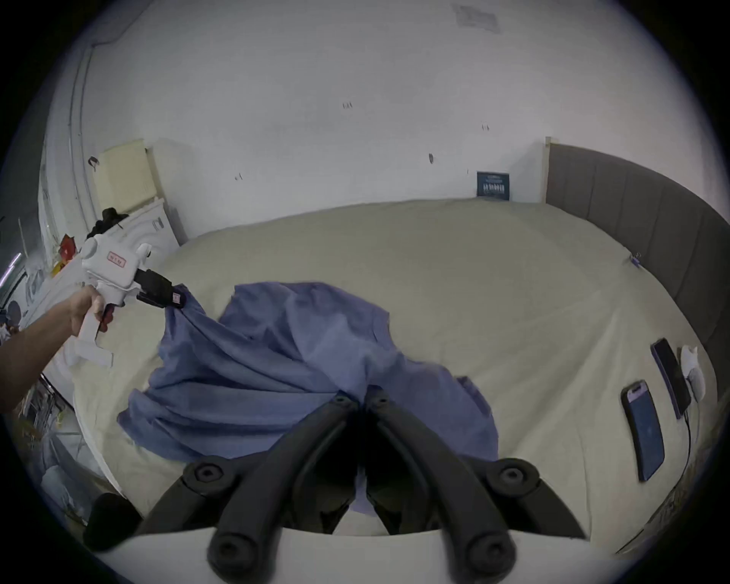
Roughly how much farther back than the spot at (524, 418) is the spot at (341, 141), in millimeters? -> 650 millimeters
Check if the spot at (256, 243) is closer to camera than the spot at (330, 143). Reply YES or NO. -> YES
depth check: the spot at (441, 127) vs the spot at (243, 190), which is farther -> the spot at (243, 190)
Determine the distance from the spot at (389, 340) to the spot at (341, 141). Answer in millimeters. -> 925 millimeters
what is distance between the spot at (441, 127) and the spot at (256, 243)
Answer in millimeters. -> 907 millimeters
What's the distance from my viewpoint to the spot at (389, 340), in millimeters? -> 277 millimeters
